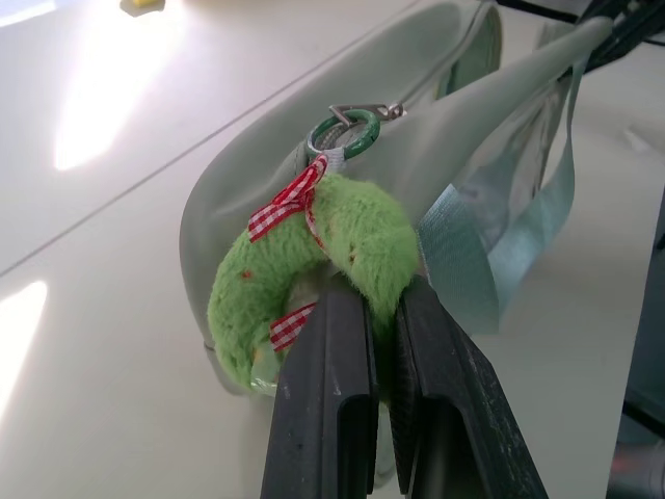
Point (405, 456) has a depth from the camera of 6.8cm.
Comparing how far the lime-green plush keychain at (312, 276) and point (377, 139) are from the camera, the nearer is the lime-green plush keychain at (312, 276).
The distance from the camera to point (6, 266) is 29.6cm.
In this image, the depth of point (327, 294) is roughly 7.6cm.
Measured from the camera, the closer of point (30, 385) and point (417, 345) is point (417, 345).
Point (28, 414) appears at a camera distance of 22.9cm.
The straight-line distance between the lime-green plush keychain at (312, 276) and point (28, 414) is 23.2cm.
